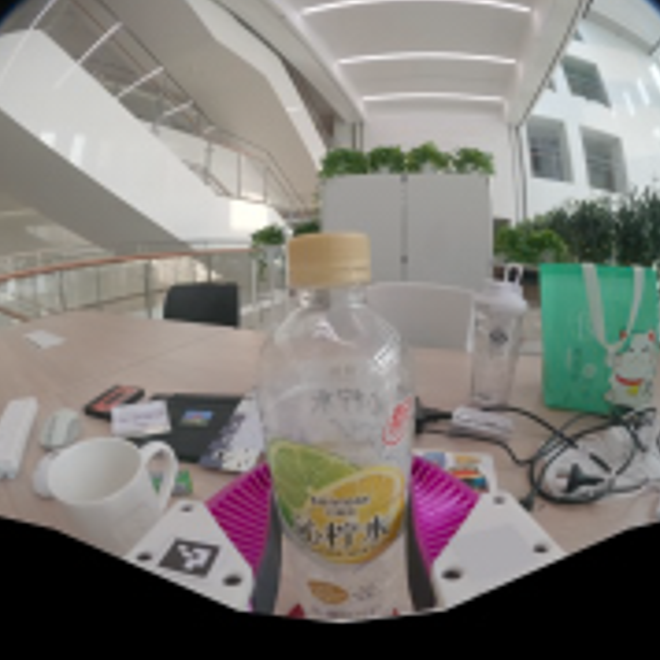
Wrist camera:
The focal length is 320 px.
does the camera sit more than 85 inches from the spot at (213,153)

yes

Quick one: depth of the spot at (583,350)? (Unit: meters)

I'd estimate 0.405 meters.

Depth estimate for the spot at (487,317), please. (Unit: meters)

Close to 0.452 meters.

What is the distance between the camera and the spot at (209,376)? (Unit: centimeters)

Estimated at 62.4 centimeters.

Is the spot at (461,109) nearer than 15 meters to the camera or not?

yes

